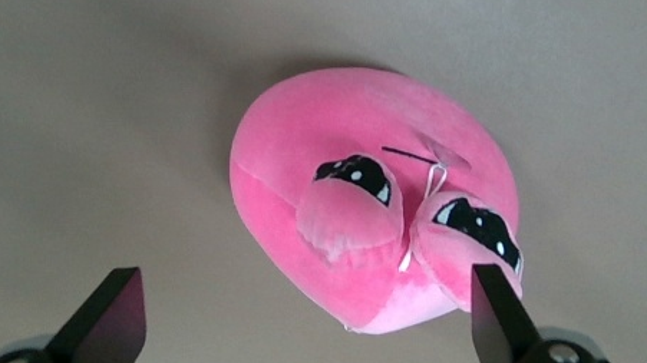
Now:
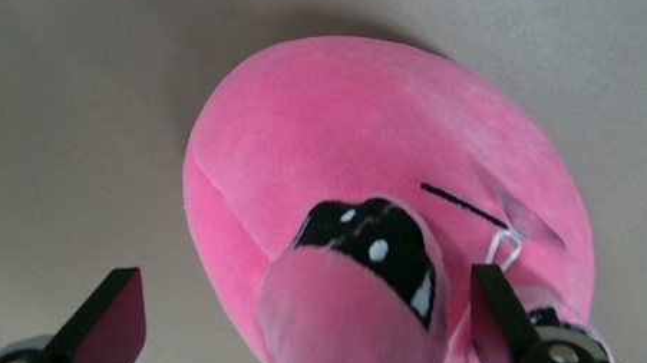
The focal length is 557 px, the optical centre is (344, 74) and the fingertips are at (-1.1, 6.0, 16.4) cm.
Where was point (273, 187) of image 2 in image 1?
[292, 166]
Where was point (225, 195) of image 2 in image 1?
[264, 181]
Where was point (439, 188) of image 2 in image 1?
[393, 148]
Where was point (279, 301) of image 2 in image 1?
[308, 209]
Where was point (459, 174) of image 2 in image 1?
[404, 138]
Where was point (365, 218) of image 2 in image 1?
[347, 163]
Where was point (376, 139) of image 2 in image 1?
[350, 126]
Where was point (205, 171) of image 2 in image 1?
[247, 170]
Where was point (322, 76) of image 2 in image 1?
[310, 96]
